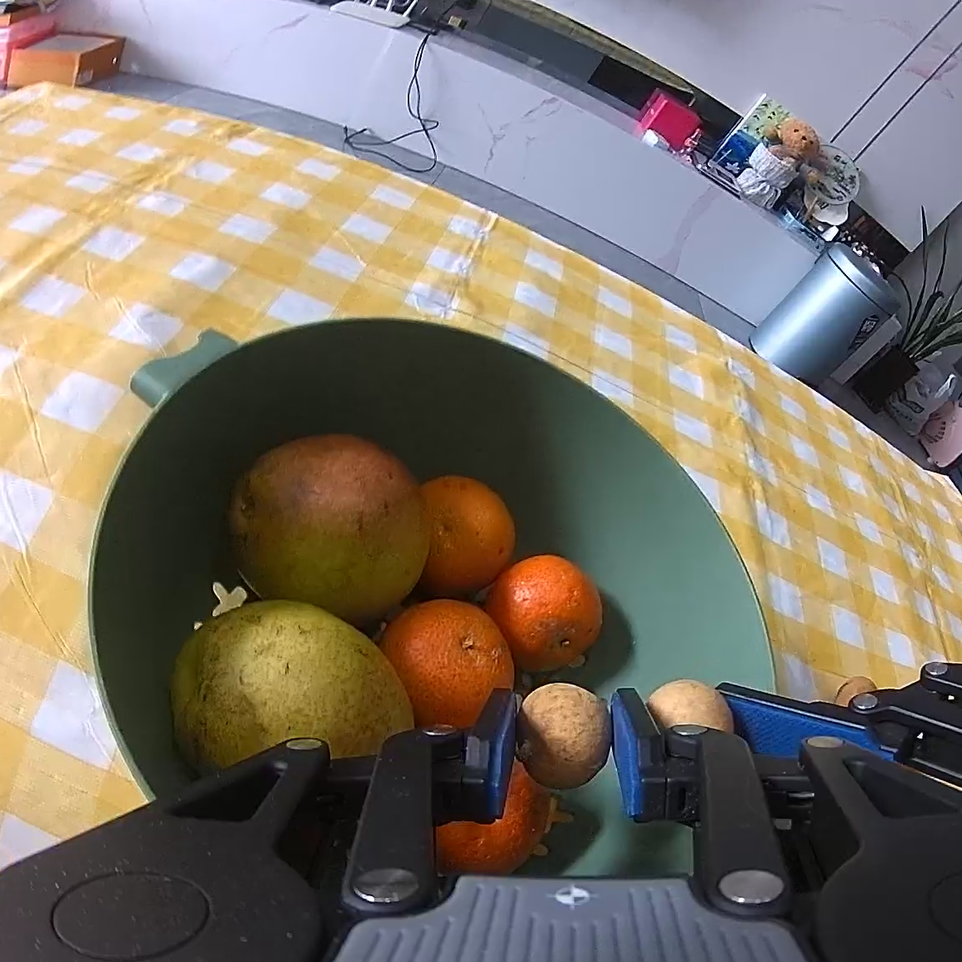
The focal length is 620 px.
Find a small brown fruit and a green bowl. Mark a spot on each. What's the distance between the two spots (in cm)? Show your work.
Small brown fruit: pixel (565, 720), depth ~ 13.7 cm
Green bowl: pixel (593, 491), depth ~ 24.0 cm
Gap across the image ~ 6.3 cm
Depth gap = 24.0 - 13.7 = 10.3 cm
Distance = sqrt(gap across the image**2 + depth gap**2) = sqrt(6.3**2 + 10.3**2) = 12.1 cm
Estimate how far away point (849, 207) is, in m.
1.64
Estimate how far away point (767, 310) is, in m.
1.69
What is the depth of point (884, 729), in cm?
14.8
